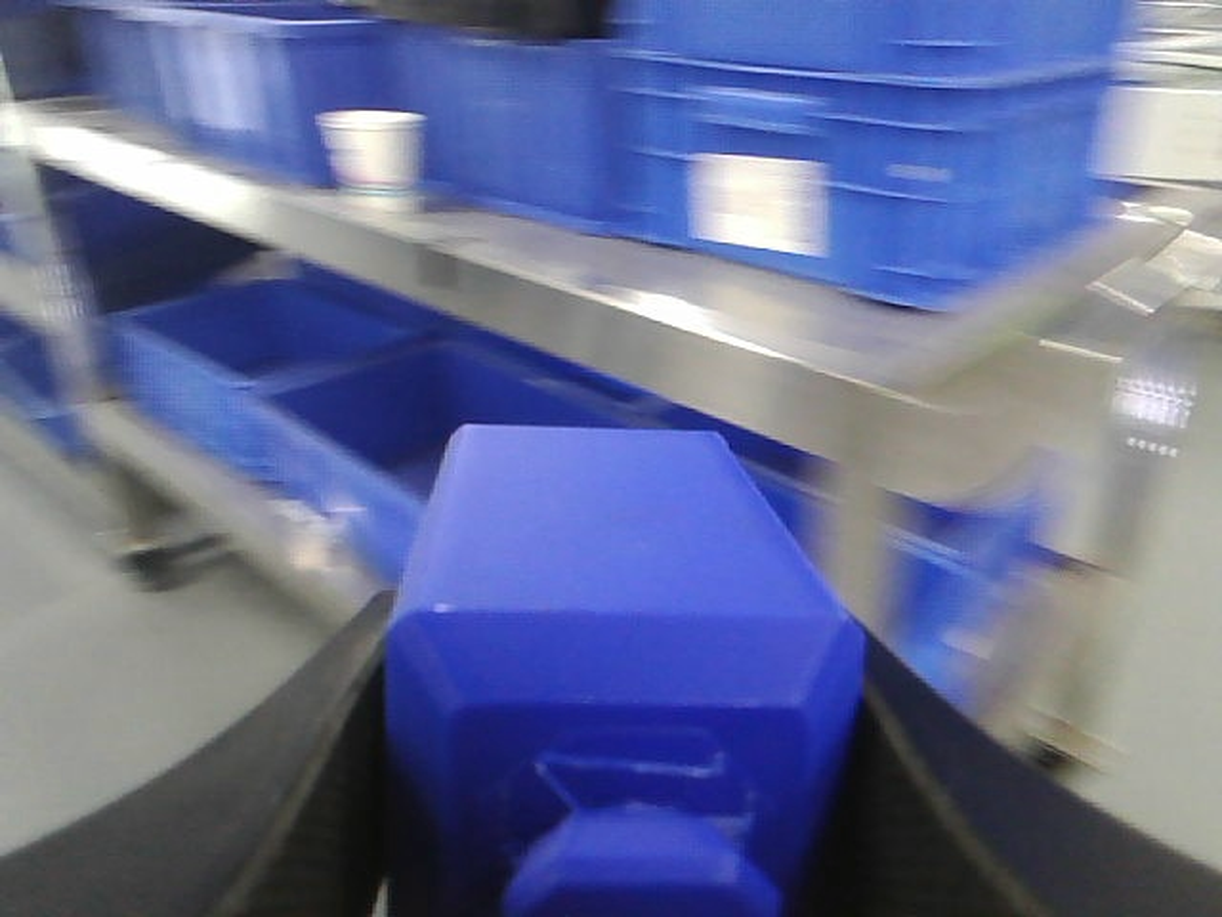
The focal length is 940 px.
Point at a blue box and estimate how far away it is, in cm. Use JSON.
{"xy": [611, 554], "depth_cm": 10.1}
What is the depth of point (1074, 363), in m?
0.725
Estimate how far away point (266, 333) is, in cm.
197.9
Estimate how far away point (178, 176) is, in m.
1.164
